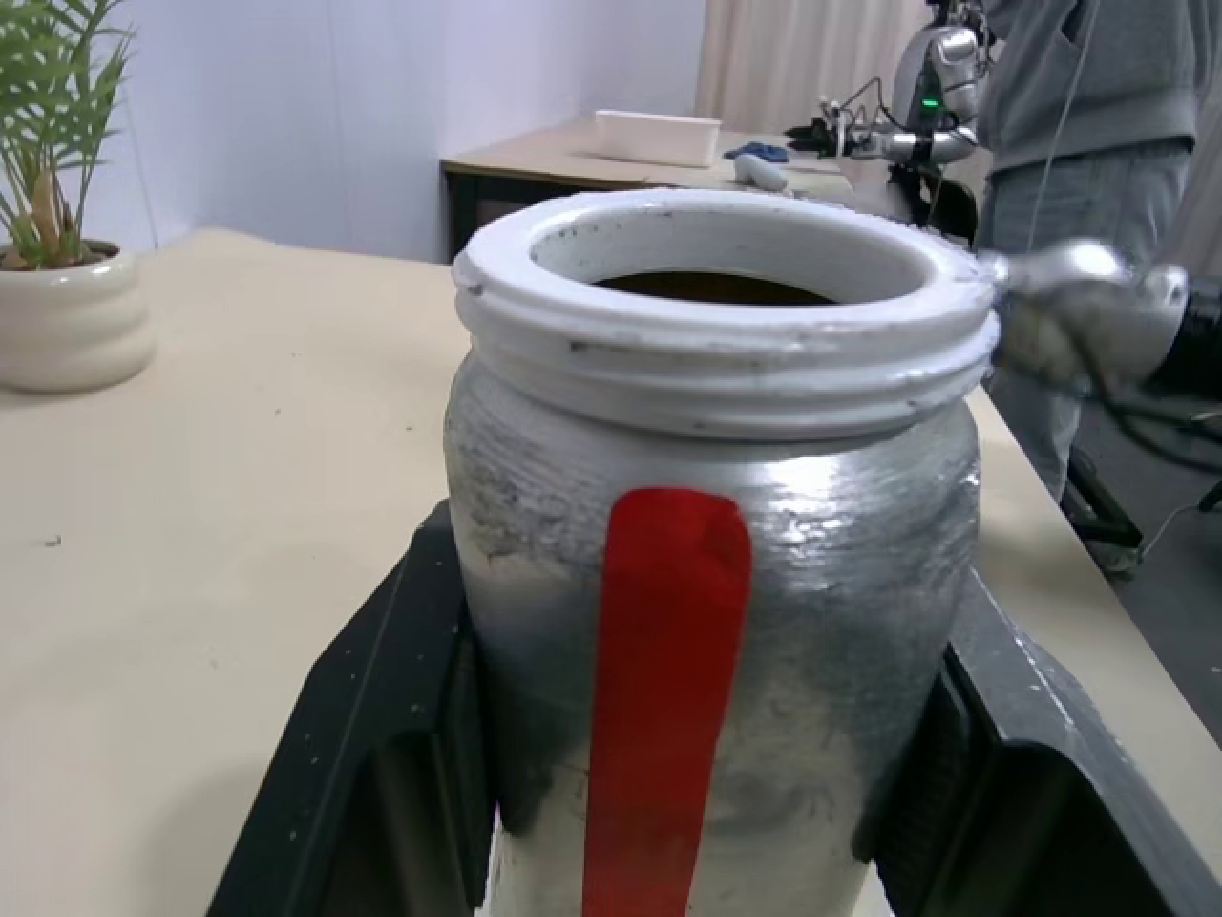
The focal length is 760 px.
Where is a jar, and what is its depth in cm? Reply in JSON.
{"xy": [795, 629], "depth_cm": 5.6}
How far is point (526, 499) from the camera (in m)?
0.058
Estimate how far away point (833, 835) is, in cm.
6.5
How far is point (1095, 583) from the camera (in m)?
0.387
